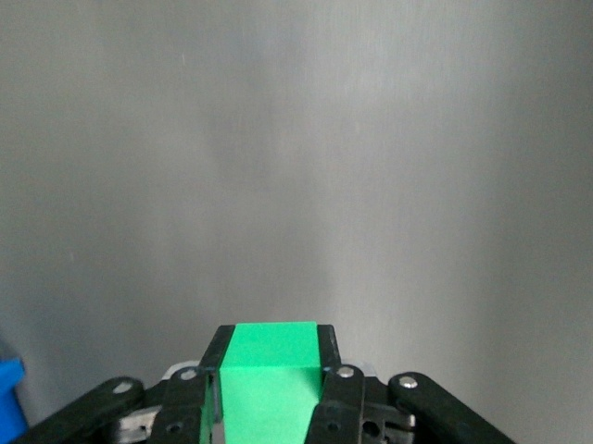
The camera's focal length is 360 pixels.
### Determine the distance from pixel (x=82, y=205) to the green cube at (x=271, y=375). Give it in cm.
24.5 centimeters

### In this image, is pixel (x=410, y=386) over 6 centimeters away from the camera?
Yes

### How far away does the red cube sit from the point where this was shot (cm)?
Not visible

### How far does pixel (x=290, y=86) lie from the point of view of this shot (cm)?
26.1 centimeters

